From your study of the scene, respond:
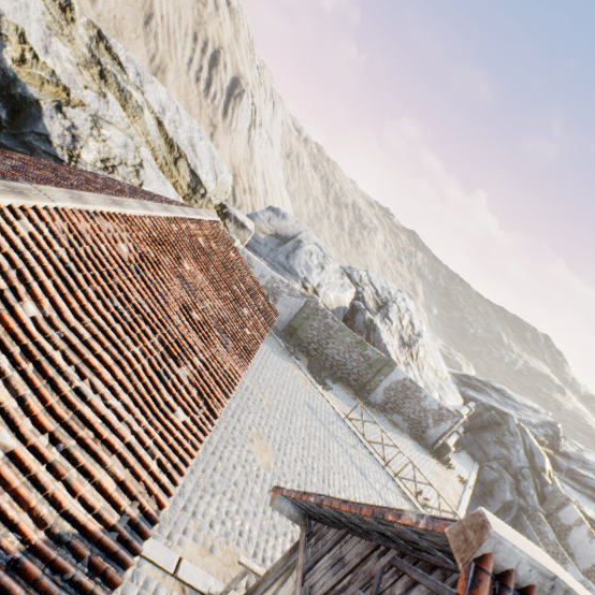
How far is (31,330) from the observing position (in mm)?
3920

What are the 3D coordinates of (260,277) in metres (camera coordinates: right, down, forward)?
(-2.10, -1.09, 20.22)

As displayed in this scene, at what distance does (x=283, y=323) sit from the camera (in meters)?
21.4

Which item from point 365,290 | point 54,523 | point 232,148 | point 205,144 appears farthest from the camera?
point 232,148

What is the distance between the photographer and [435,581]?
9.07 feet

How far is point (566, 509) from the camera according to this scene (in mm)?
22445

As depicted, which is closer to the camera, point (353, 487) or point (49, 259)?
point (49, 259)

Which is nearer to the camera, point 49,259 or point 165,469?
point 165,469

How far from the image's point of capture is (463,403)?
109ft

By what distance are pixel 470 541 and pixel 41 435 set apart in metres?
3.86

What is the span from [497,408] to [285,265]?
2399 cm

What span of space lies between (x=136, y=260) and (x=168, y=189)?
1044 cm

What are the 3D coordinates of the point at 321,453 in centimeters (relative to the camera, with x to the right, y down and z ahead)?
(98, 620, 1322)

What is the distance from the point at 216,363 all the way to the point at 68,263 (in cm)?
314

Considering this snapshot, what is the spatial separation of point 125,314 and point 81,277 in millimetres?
773

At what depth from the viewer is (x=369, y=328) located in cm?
2422

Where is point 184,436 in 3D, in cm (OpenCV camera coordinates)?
(-167, 208, 509)

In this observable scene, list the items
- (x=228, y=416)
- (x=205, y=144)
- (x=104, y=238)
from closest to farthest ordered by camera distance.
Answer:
(x=104, y=238), (x=228, y=416), (x=205, y=144)

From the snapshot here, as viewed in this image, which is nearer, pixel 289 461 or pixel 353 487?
pixel 289 461

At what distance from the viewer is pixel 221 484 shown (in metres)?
8.93

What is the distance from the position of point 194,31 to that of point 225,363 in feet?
151

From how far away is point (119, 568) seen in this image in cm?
330

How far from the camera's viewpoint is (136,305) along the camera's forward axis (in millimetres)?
5807
